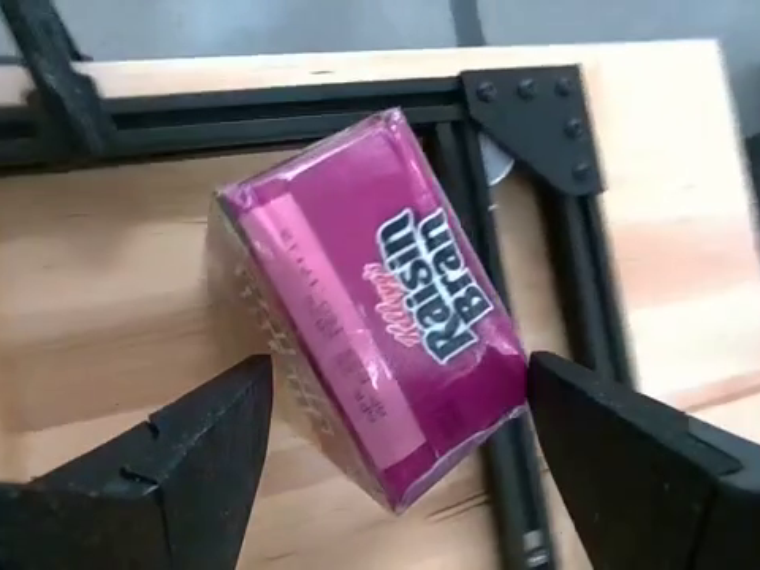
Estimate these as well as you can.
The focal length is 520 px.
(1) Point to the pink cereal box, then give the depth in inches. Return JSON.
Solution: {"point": [379, 301], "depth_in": 4.0}
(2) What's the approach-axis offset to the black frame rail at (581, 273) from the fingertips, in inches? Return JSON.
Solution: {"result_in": 5.0}
